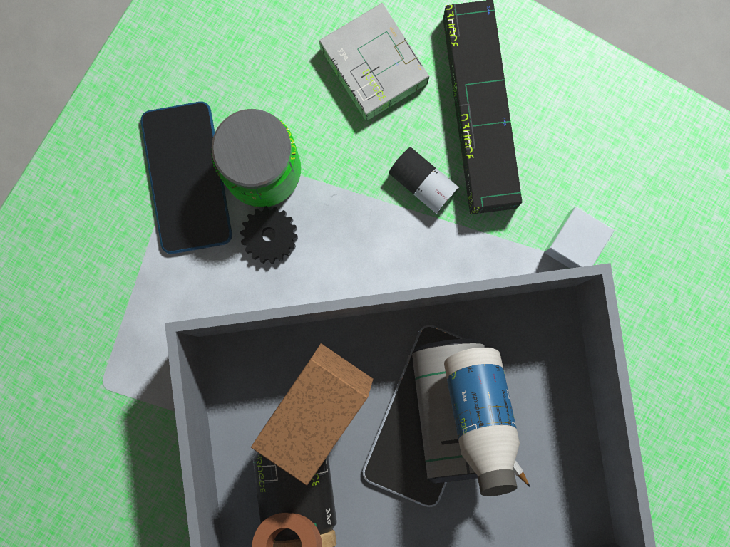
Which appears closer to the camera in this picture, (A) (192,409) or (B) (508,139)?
(A) (192,409)

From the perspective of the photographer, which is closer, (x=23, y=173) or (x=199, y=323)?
(x=199, y=323)

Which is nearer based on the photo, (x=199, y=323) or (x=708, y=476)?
(x=199, y=323)

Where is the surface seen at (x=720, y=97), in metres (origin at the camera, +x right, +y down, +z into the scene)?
(0.656, -0.324, 1.925)

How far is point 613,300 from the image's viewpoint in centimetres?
87.9

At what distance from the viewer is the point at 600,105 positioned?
1.02 m

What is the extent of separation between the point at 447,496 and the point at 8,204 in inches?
19.94

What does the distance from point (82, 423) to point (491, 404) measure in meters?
0.40

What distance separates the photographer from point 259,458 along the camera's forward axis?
3.044ft

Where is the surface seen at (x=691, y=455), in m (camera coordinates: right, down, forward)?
(0.309, 0.172, 0.985)

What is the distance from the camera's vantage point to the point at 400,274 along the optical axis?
1003 mm

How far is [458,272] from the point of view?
1.00m

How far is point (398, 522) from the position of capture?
977mm

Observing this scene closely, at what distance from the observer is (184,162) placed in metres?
1.01

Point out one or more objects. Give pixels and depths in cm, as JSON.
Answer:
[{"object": "jar", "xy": [256, 157], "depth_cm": 91.2}, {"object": "bottle", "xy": [484, 417], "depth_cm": 84.4}]

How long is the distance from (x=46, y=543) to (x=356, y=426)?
1.019ft

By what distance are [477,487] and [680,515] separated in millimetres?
192

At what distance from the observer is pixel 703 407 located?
989 mm
